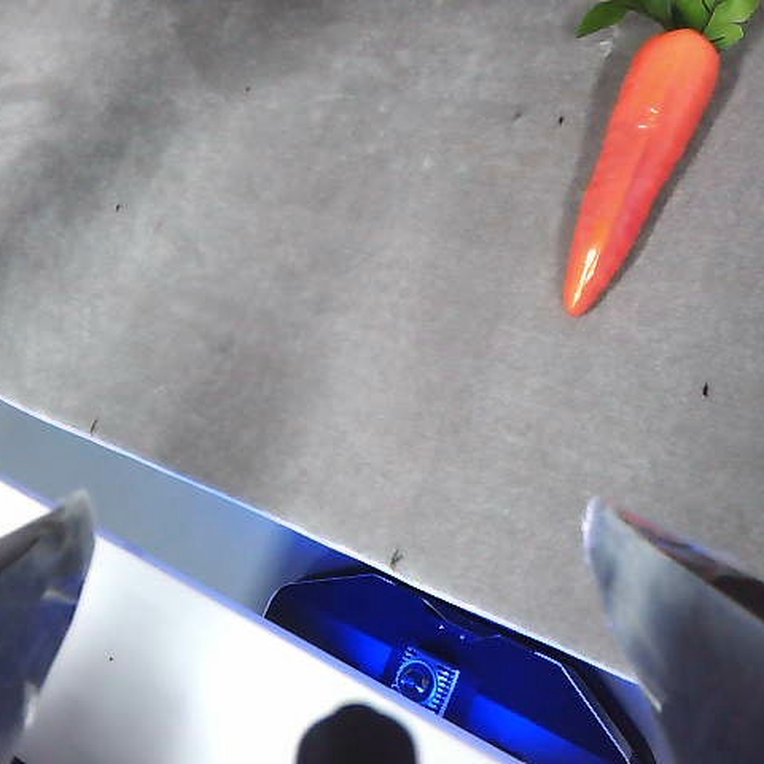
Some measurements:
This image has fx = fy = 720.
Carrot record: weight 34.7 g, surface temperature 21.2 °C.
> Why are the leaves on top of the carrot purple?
The leaves on the carrot aren't purple; they are green.
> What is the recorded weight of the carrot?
The recorded weight of the carrot is 34.7 g.
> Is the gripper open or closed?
The gripper is open, with its two fingers spread apart.
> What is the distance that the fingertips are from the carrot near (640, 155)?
27.2 cm
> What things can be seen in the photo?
There is an orange carrot with green leaves on a grey surface, two gripper fingers, and a blue-lit recess with a small square part inside.
